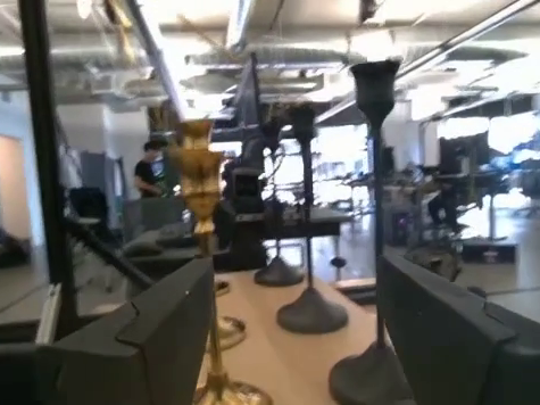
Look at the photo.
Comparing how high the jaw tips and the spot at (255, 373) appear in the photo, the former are higher.
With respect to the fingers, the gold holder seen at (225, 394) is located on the left.
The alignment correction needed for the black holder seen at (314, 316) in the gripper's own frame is 3.5 centimeters right and 15.4 centimeters down.
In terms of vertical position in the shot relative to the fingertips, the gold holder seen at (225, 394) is further down.
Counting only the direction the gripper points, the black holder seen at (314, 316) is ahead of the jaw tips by 18.2 centimeters.
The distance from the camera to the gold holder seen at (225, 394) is 22.4 centimeters.
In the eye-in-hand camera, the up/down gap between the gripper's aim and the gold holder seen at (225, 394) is 13.0 centimeters down.
